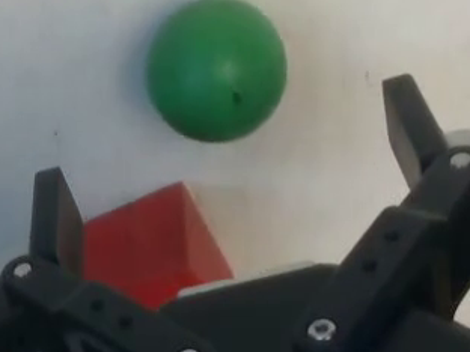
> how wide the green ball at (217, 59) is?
42 millimetres
